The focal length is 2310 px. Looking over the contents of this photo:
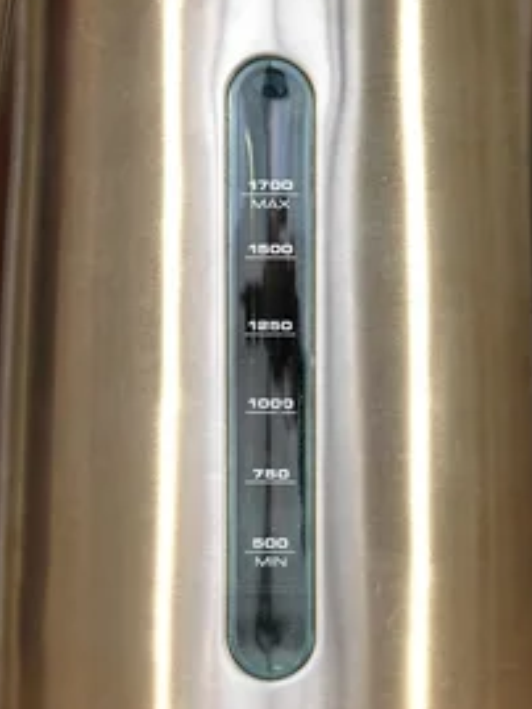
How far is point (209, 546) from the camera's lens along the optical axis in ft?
2.26

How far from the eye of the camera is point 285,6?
69 centimetres

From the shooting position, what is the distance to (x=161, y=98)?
2.29ft

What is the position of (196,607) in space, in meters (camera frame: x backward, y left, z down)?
(-0.69, 0.02, 0.08)

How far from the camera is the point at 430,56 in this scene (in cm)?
70

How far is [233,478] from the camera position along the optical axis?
69 centimetres

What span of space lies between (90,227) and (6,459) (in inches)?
3.2

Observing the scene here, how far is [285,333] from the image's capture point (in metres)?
0.69

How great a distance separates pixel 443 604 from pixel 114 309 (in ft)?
0.44

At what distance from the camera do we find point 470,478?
0.70 meters

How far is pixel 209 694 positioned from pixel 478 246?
16cm

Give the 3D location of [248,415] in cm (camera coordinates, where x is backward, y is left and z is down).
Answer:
(-69, 1, 2)

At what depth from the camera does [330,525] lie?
2.26 feet

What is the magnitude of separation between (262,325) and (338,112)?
7 cm

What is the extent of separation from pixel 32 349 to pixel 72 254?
3 centimetres

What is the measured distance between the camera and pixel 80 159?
71 centimetres

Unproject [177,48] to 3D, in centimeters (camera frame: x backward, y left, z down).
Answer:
(-70, 3, -9)
